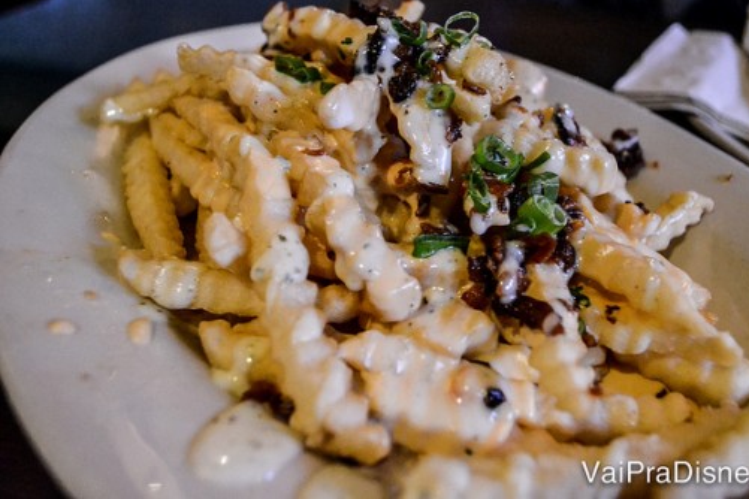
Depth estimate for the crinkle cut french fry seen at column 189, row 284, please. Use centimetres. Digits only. 35.8
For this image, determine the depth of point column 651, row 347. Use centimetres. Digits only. 36.6
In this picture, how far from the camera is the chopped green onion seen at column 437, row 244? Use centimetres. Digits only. 37.6
